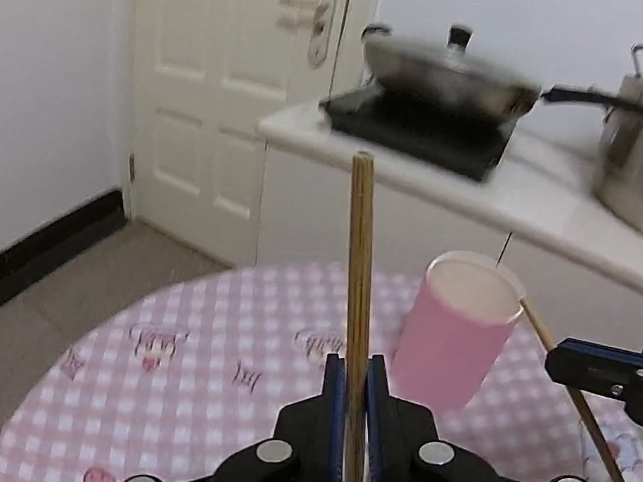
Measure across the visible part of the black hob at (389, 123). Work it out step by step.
Physical size ≈ 27.7 cm
Edges: (322, 106), (503, 152)
Size in pixels = sqrt((503 - 322)^2 + (152 - 106)^2) = 187 px
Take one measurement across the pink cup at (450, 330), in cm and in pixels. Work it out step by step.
Physical size ≈ 7.6 cm
Edges: (410, 312), (500, 352)
Size in pixels = sqrt((500 - 410)^2 + (352 - 312)^2) = 98 px
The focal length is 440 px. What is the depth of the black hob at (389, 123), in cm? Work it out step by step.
Distance = focal length * physical size / size in pixels = 440 * 27.7 / 187 = 65.2 cm
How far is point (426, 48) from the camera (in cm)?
70.8
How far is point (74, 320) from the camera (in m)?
1.163
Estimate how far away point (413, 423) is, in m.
0.089
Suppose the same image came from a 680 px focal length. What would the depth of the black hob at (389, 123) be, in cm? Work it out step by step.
Distance = focal length * physical size / size in pixels = 680 * 27.7 / 187 = 100.7 cm
